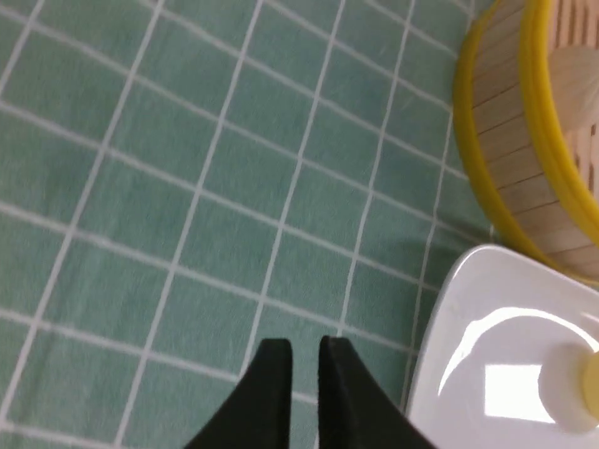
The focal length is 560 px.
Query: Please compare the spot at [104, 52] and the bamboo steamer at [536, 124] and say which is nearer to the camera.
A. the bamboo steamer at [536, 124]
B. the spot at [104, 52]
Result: B
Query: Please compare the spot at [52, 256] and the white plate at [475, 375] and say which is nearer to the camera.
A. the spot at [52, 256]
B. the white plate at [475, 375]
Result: A
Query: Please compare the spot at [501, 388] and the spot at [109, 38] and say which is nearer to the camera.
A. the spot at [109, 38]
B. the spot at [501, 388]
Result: A
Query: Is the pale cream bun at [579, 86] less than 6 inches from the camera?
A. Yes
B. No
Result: B
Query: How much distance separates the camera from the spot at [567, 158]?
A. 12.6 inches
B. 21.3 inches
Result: A
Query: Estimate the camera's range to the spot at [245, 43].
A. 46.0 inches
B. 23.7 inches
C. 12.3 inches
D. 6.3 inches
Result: C
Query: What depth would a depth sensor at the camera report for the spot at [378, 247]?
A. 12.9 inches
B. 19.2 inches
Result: A
